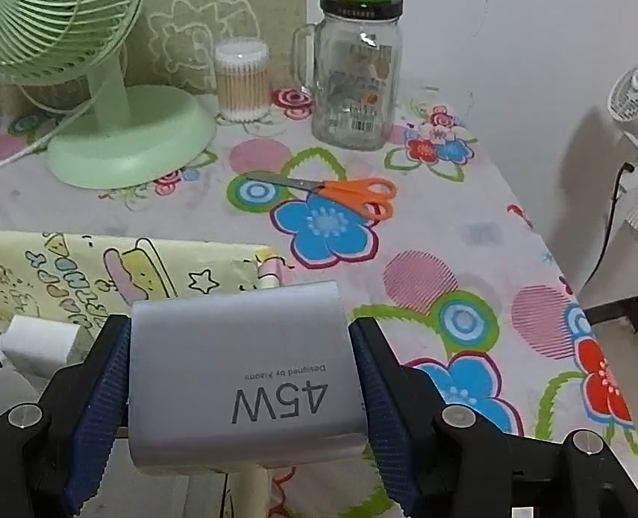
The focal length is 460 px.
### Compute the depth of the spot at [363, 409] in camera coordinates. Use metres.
0.102 m

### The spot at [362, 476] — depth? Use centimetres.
22.0 cm

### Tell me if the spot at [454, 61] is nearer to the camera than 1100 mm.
yes

